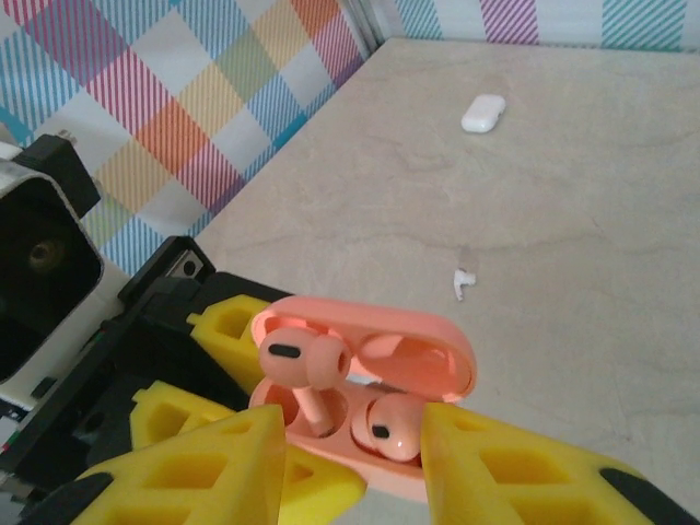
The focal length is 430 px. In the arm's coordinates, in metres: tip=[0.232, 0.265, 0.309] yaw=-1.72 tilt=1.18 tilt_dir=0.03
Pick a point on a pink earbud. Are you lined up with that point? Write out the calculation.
Pink earbud: at (307, 361)
Spot straight below the gripper: (375, 444)
Offset right in the image ~ -0.008 m
Offset up in the image ~ 0.014 m
Image right, in the arm's axes = (cos(yaw), sin(yaw)) = (cos(-1.72), sin(-1.72)) = (-0.149, -0.989)
Image up, in the arm's axes = (-sin(yaw), cos(yaw)) = (0.989, -0.149)
Move = offset right * image right + offset up * image up = -0.008 * (-0.149, -0.989) + 0.014 * (0.989, -0.149) = (0.015, 0.006) m
Goal = tip + move = (0.232, 0.265) + (0.015, 0.006) = (0.247, 0.271) m
Distance to move = sqrt(0.015**2 + 0.006**2) = 0.016 m
Lined up (within 0.02 m)? 0.016 < 0.02, so yes
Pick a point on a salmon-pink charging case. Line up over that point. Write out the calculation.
Salmon-pink charging case: at (413, 352)
Spot straight below the gripper: (375, 444)
Offset right in the image ~ 0.014 m
Offset up in the image ~ 0.018 m
Image right, in the arm's axes = (cos(yaw), sin(yaw)) = (cos(-1.72), sin(-1.72)) = (-0.149, -0.989)
Image up, in the arm's axes = (-sin(yaw), cos(yaw)) = (0.989, -0.149)
Move = offset right * image right + offset up * image up = 0.014 * (-0.149, -0.989) + 0.018 * (0.989, -0.149) = (0.016, -0.017) m
Goal = tip + move = (0.232, 0.265) + (0.016, -0.017) = (0.248, 0.248) m
Distance to move = sqrt(0.016**2 + (-0.017)**2) = 0.023 m
Lined up before the move (within 0.02 m)? 0.023 >= 0.02, so no
